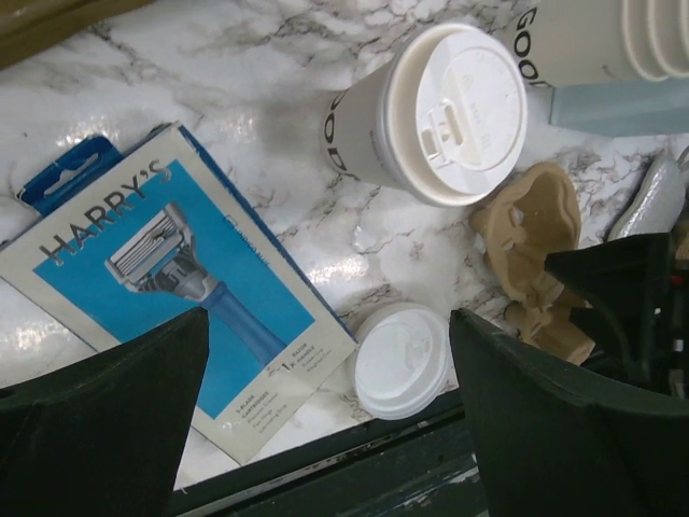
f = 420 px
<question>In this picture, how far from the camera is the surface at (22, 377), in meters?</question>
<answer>0.239</answer>
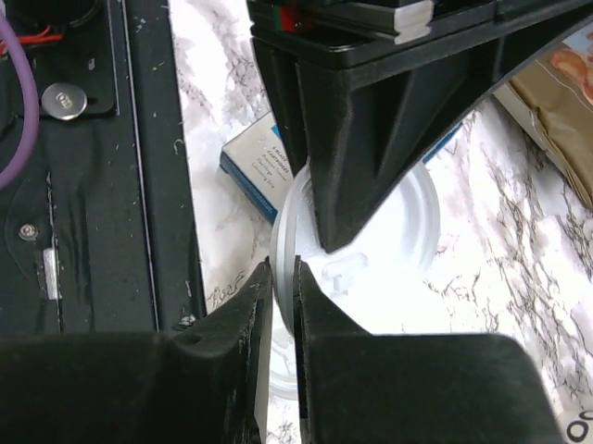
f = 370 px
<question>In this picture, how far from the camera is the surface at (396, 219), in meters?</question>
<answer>0.162</answer>
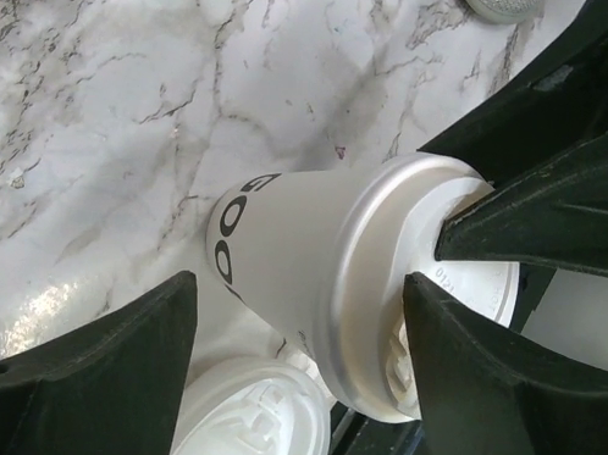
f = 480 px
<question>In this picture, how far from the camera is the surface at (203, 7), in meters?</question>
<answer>0.208</answer>
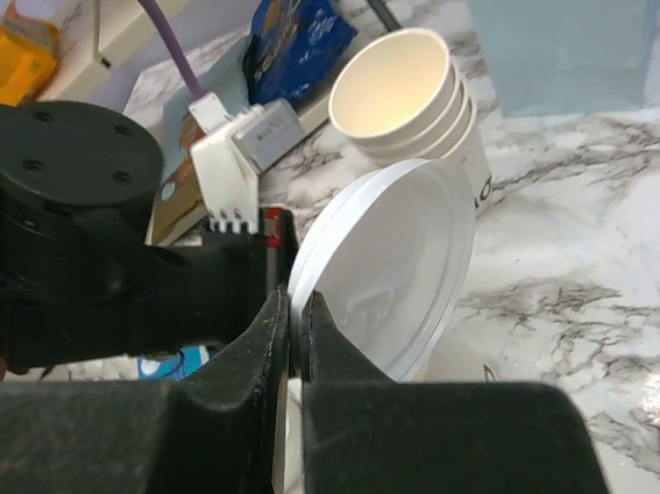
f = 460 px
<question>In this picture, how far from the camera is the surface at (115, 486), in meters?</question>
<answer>0.030</answer>
